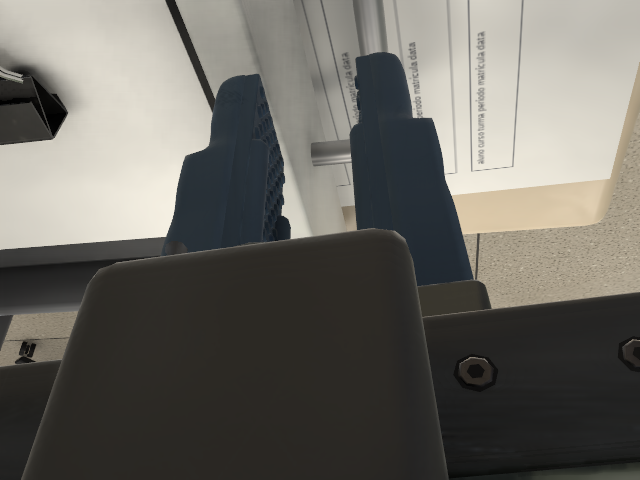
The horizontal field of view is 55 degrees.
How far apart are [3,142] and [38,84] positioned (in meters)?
0.025

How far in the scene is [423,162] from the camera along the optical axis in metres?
0.111

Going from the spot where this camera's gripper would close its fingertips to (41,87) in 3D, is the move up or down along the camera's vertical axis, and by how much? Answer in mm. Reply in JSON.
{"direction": "up", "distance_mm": 20}

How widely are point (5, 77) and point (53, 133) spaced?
0.023m

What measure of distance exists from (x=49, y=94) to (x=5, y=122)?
17 millimetres

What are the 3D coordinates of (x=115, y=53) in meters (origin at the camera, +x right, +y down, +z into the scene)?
(-0.067, -0.062, 0.202)

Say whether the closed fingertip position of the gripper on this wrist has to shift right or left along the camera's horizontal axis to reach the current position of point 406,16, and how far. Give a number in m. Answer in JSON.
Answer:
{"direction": "right", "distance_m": 0.033}

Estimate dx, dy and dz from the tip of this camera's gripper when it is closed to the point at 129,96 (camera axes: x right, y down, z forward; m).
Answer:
(-0.067, -0.019, 0.062)

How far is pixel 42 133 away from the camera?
0.211 meters

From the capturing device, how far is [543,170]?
295 mm

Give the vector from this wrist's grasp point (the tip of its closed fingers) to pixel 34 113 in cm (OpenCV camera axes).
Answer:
(-9.5, -1.0, 5.0)

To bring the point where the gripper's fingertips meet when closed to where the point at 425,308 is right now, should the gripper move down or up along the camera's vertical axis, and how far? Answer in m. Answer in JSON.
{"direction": "down", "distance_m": 0.042}

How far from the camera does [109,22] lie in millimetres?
193

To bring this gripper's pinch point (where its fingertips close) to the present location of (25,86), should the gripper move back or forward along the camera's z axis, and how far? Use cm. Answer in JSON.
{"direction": "forward", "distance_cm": 5.0}

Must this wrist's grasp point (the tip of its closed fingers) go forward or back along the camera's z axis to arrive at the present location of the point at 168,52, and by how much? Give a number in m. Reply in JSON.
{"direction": "forward", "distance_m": 0.046}

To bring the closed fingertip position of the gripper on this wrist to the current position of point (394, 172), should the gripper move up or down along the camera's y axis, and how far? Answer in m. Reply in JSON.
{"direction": "down", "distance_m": 0.020}

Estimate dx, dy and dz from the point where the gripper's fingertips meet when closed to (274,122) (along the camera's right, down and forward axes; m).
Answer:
(-0.012, -0.002, 0.023)

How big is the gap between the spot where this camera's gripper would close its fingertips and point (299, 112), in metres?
0.060

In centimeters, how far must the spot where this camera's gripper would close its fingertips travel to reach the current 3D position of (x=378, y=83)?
2.6

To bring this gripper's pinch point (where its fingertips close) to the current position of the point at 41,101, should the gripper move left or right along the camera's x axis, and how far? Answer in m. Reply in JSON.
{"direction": "left", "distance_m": 0.098}
